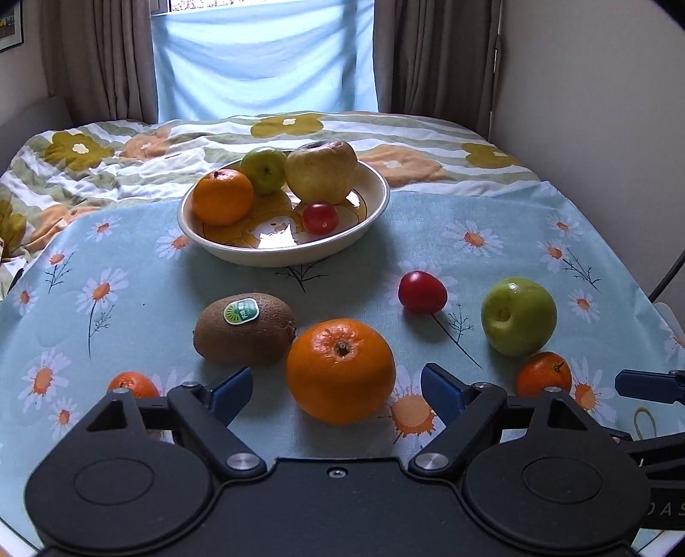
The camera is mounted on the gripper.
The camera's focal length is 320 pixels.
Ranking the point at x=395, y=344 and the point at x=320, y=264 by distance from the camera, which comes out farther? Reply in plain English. Measured from the camera, the farther of the point at x=395, y=344 and the point at x=320, y=264 is the point at x=320, y=264.
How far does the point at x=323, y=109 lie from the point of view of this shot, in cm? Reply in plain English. The z-distance from the camera to the point at x=323, y=109 is 141.0 centimetres.
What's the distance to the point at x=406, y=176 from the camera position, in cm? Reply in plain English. From where the picture was taken, the point at x=406, y=176 is about 75.4 centimetres away.
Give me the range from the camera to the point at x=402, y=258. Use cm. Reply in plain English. The range from the camera to the point at x=402, y=258 is 27.2 centimetres.
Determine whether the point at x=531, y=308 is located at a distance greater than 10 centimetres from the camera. Yes
